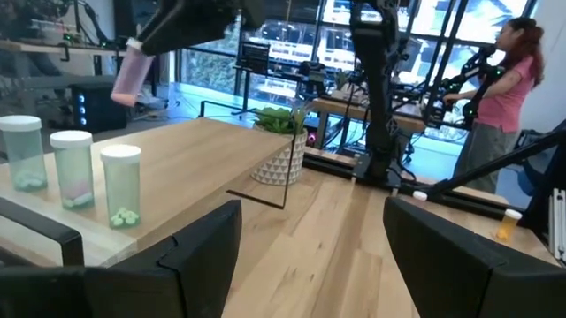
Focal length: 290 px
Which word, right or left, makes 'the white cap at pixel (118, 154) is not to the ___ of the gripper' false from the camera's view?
left

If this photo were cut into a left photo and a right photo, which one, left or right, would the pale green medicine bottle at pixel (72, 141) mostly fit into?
left

